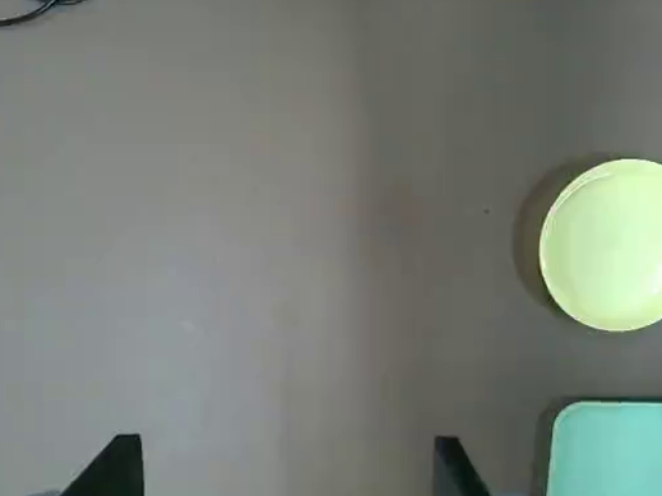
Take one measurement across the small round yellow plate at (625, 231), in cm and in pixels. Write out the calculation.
True span ≈ 18.6 cm
Edges: (624, 160), (624, 330)
Apparent span = 330 - 160 = 170 px
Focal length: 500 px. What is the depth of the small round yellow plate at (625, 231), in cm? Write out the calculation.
Distance from the camera = focal length * true span / apparent span = 500 * 18.6 / 170 = 54.7 cm
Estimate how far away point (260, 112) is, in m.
0.522
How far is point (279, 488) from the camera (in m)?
0.574
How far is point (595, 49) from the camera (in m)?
0.522
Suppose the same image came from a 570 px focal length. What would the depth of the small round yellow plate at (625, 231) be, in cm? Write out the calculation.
Distance from the camera = focal length * true span / apparent span = 570 * 18.6 / 170 = 62.4 cm
